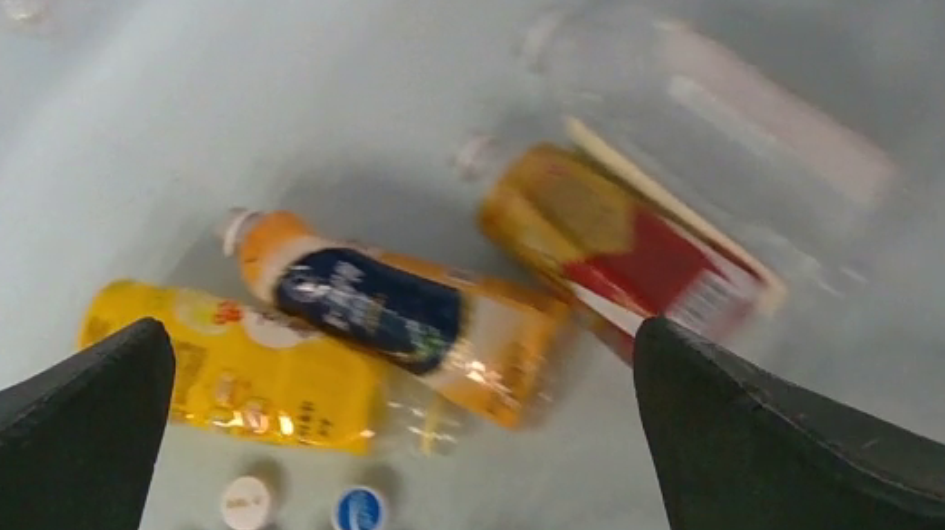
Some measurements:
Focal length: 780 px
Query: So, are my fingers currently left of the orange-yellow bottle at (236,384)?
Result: No
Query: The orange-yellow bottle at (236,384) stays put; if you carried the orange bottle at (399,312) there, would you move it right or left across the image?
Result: Left
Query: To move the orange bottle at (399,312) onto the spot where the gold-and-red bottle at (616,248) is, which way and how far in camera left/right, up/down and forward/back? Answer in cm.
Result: Right by 10.6 cm, up by 3.3 cm, back by 2.1 cm
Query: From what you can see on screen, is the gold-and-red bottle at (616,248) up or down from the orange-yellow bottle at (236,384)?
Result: Up
